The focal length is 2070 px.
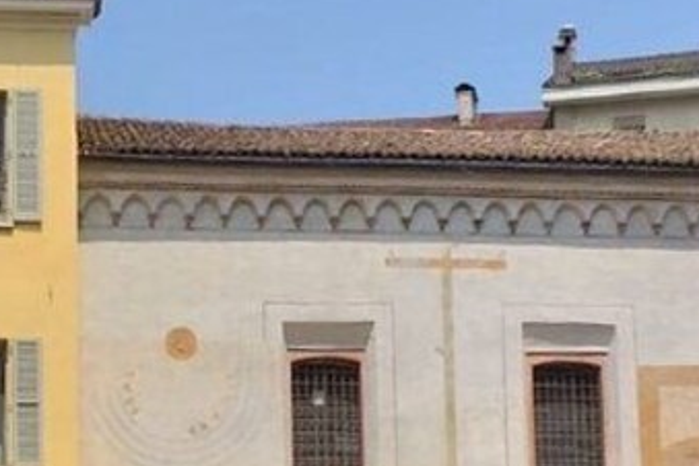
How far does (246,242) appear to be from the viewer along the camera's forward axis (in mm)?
27968

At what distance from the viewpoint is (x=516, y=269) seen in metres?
28.7

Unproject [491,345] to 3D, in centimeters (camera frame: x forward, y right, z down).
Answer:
(2837, 193, 153)

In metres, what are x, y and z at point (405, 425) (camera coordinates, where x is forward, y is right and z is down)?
(27.86, 0.75, 2.59)

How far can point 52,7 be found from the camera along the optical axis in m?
27.0

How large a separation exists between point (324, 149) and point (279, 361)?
9.61 feet

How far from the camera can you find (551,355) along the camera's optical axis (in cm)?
2854

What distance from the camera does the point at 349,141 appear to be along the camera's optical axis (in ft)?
93.7

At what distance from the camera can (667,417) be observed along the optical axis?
2861 centimetres

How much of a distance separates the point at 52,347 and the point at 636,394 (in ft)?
26.5

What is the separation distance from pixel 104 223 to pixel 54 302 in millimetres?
1618

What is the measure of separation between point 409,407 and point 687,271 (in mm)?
4425

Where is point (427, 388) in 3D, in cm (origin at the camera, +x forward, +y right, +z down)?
(2800, 105, 210)

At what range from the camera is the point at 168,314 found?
27.5m

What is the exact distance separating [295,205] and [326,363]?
86.2 inches

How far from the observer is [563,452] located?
28527 mm

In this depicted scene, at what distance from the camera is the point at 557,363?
93.9 feet

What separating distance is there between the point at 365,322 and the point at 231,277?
192cm
